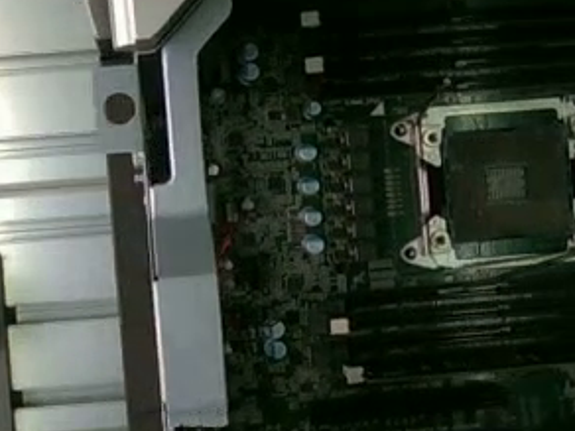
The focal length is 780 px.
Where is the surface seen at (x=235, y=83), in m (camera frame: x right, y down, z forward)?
(-0.024, -0.060, 0.353)

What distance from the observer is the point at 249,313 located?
1.159ft

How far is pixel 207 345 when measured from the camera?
0.201 metres

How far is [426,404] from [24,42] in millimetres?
250

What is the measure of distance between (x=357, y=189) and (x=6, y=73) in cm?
17.1

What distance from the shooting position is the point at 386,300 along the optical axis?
1.190ft

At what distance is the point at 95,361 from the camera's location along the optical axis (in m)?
0.359

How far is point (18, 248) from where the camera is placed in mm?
353

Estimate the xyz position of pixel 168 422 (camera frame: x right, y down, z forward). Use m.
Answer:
(-0.031, 0.054, 0.201)

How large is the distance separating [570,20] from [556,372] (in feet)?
0.531

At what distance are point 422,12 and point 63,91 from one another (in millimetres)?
169

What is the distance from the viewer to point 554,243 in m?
0.378

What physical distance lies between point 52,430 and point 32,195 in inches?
4.37

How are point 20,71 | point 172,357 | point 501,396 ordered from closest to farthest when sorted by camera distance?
1. point 172,357
2. point 20,71
3. point 501,396

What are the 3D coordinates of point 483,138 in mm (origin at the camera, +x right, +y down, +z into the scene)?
(87, -35, 371)

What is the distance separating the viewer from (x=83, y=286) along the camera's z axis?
14.11 inches

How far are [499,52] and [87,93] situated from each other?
0.625 feet

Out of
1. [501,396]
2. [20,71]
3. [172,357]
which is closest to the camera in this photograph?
[172,357]

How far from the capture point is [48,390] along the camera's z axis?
35.6cm

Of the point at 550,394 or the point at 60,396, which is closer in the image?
the point at 60,396

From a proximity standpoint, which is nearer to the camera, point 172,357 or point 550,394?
point 172,357

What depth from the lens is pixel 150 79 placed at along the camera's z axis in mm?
215
